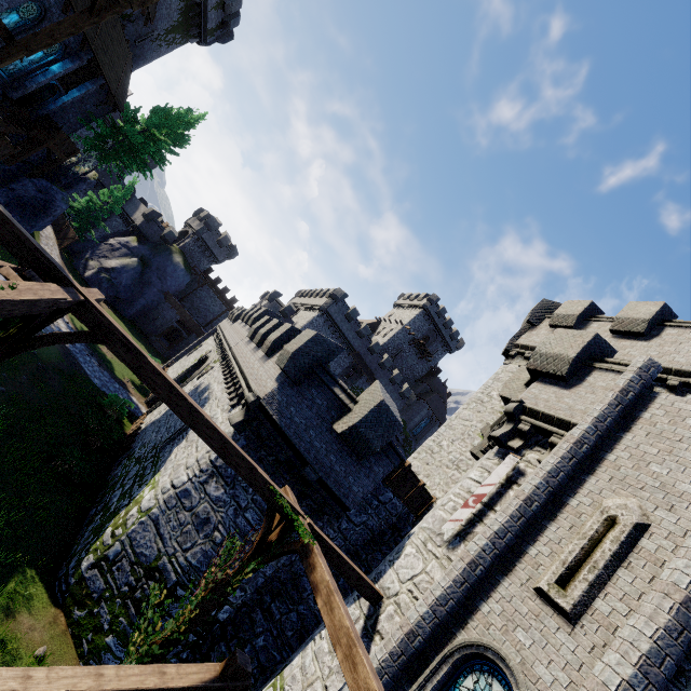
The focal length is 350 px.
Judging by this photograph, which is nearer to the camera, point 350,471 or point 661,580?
point 661,580

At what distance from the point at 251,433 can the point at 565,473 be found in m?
9.54

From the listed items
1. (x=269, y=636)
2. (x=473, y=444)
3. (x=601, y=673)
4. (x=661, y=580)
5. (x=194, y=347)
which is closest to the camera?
(x=601, y=673)

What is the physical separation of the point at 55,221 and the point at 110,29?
23355 millimetres

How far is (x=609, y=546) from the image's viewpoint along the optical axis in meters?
6.86

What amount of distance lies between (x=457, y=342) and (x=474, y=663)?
192 feet

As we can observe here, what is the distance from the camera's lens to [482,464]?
10500mm

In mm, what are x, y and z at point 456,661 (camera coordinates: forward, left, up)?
(6938, -2222, -6341)

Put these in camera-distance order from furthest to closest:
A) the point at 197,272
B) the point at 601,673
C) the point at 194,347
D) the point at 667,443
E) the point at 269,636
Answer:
the point at 197,272 > the point at 194,347 > the point at 269,636 > the point at 667,443 > the point at 601,673

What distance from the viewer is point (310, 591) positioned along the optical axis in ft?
39.9

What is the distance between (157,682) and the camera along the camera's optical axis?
5.44 metres

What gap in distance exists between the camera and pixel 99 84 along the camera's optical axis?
25.5 m

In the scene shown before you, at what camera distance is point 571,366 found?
10227mm

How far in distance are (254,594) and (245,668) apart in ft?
22.6

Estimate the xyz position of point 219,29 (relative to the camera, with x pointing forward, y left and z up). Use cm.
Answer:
(3375, 1229, 3085)

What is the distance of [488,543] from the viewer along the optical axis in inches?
310

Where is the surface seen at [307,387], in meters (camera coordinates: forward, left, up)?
(12.33, 1.37, -1.48)

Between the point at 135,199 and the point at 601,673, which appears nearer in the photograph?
the point at 601,673

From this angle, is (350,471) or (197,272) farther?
(197,272)

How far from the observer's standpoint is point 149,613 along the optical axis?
7062 mm

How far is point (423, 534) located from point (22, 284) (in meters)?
10.1

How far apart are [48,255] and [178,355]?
38.3 meters

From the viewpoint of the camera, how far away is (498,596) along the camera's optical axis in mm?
7391
